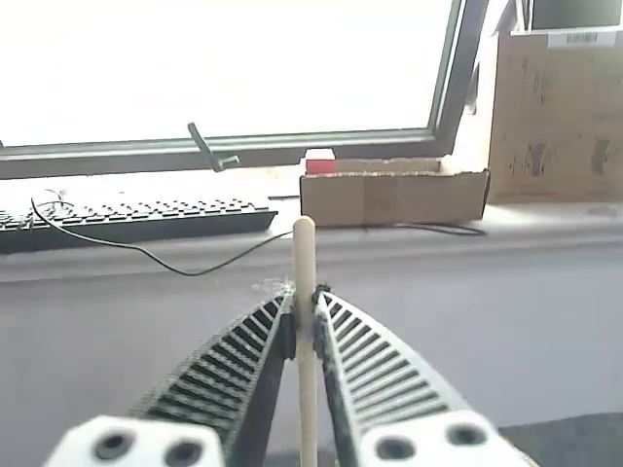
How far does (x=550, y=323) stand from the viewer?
0.507 meters

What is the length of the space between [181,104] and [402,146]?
0.372 meters

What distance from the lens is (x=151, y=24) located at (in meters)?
0.650

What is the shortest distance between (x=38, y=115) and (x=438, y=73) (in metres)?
0.641

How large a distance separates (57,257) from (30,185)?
16.71 inches

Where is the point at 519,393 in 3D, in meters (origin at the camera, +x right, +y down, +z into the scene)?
(0.252, 0.196, 0.535)

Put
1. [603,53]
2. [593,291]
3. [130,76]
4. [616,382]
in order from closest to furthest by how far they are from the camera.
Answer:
[603,53], [593,291], [616,382], [130,76]

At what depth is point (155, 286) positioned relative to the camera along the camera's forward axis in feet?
1.457

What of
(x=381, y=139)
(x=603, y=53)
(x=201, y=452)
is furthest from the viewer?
(x=381, y=139)

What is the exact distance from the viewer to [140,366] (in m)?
0.471

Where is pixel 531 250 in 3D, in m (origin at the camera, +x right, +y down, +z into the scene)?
(0.235, 0.019, 0.469)

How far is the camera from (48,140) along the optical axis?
0.706 m

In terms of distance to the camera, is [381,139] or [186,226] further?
[381,139]

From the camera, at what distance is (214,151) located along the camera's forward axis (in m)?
0.724

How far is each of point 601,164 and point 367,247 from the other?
28.3 centimetres

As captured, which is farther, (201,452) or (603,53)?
(603,53)

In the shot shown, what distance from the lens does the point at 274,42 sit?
68.0 cm

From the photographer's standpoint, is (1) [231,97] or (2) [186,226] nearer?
(2) [186,226]

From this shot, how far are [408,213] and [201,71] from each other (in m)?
0.443

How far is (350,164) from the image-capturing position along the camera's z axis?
49.8 centimetres

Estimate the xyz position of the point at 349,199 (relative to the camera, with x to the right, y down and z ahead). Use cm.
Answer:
(3.7, -3.0, 41.2)

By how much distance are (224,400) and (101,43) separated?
70.9 cm

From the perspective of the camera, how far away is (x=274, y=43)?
0.681 meters
